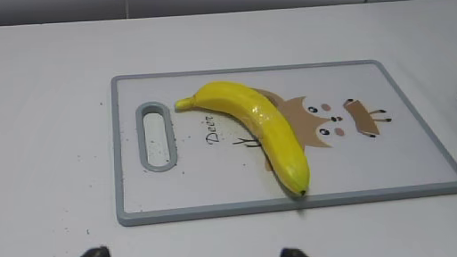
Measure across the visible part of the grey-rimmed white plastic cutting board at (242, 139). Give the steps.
Actual size ≈ 36.3 cm
Edges: (114, 151), (425, 123)
Apparent size = sqrt((425 - 114)^2 + (151 - 123)^2) = 312 px
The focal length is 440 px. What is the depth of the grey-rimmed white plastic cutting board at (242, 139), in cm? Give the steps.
Depth = focal length * actual size / apparent size = 440 * 36.3 / 312 = 51.2 cm
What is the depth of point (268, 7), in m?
0.711
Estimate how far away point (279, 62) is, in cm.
60.2
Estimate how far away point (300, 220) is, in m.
0.429
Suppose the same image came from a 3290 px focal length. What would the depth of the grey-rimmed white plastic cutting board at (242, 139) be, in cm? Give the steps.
Depth = focal length * actual size / apparent size = 3290 * 36.3 / 312 = 382.8 cm
